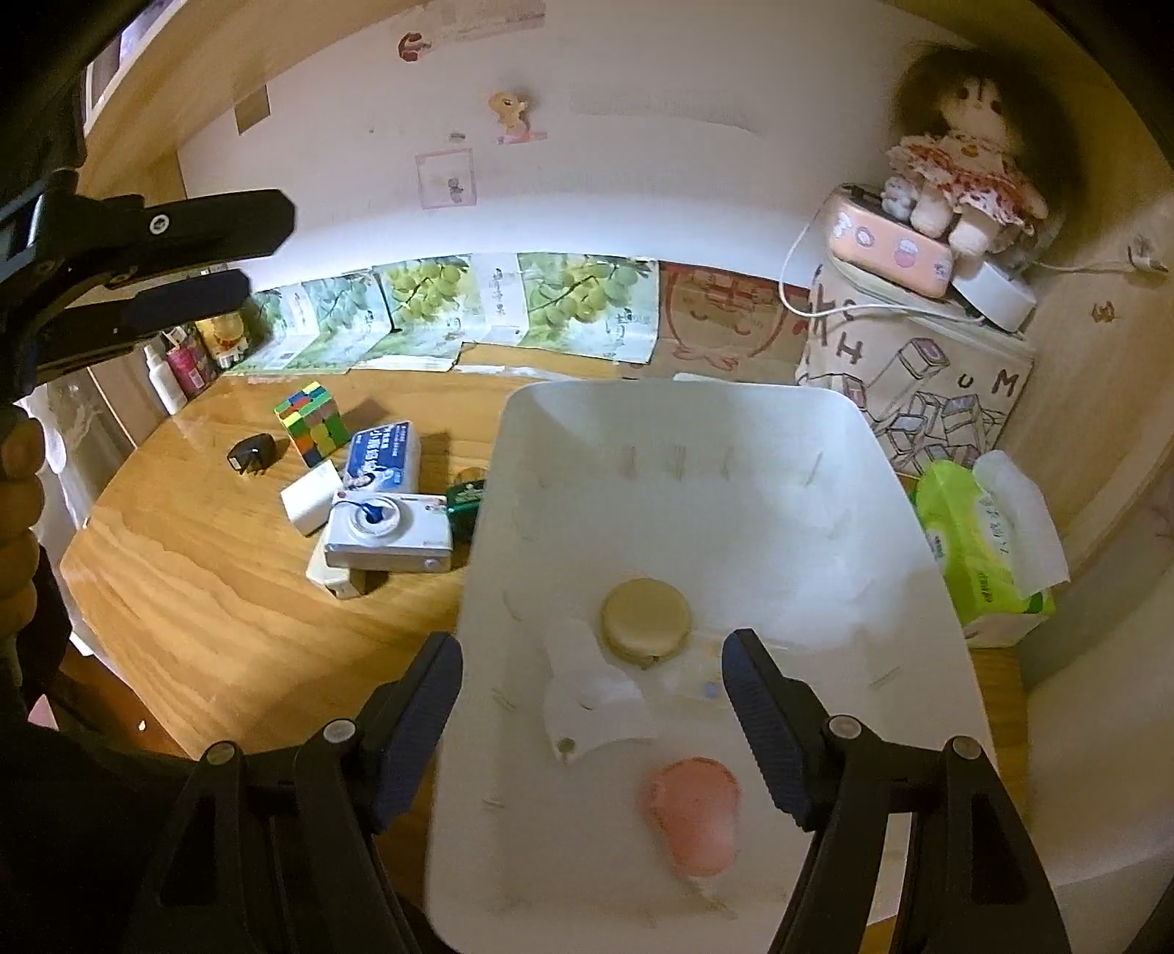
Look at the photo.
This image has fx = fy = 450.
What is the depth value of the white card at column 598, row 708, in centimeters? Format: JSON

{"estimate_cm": 22.9}

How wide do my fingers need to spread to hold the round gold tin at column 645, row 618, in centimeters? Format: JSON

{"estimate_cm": 5.5}

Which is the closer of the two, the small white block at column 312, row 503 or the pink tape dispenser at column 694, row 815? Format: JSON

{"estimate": "pink tape dispenser"}

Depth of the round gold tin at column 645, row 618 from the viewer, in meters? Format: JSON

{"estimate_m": 0.260}

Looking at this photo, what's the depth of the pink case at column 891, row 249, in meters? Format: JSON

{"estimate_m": 0.237}

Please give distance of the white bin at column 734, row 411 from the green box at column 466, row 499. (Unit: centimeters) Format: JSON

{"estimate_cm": 19.2}

